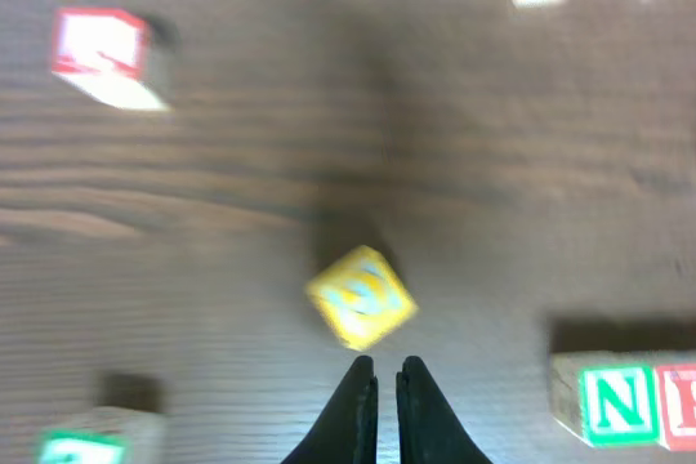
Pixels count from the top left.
Suppose the image were accidentally flipped top-to-bottom. On which side of centre would the green cube at (70, 446) then be, right or left? left
Shifting the green cube at (70, 446) which way, right or left in the camera view, would widen the horizontal gap between it and the yellow-faced cube at (357, 291)? left
With y measured downward from the top of the image, whose center has the higher y number, the green cube at (70, 446) or the yellow-faced cube at (357, 291)? the green cube
